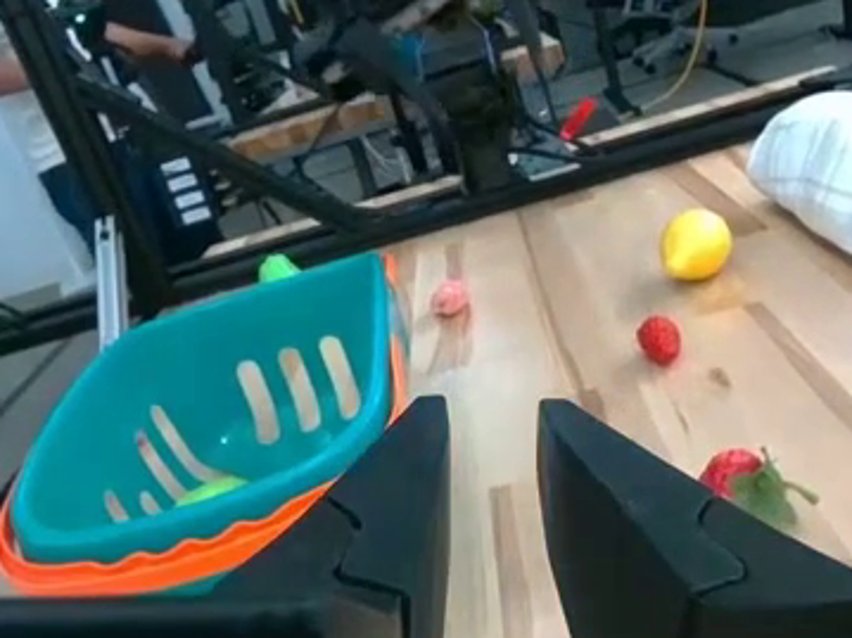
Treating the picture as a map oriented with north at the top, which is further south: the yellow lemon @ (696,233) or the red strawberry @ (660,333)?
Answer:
The red strawberry
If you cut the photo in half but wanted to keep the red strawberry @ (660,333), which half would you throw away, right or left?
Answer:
Left
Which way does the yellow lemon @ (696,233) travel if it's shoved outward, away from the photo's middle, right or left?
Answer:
Right
